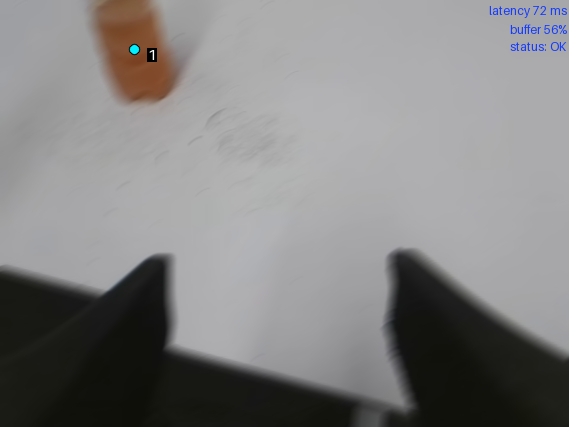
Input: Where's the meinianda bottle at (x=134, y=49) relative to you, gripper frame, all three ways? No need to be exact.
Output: It's 121 millimeters to the left, 33 millimeters up and 300 millimeters forward.
